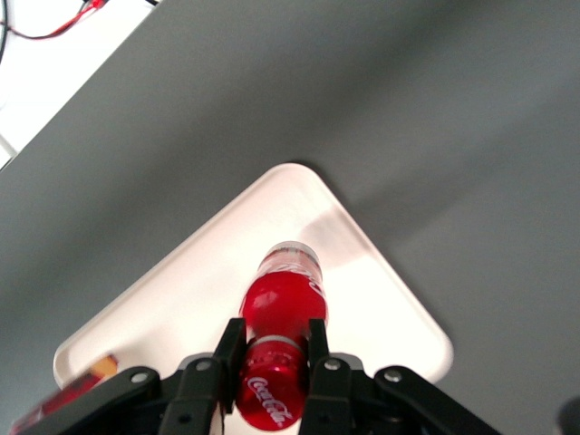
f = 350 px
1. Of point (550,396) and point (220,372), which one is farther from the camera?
Point (550,396)
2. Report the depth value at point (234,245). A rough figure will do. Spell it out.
Thirty-five centimetres
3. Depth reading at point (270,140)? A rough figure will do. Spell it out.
Thirty-three centimetres
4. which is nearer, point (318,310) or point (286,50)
Point (318,310)
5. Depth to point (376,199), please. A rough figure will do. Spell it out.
Thirty-three centimetres
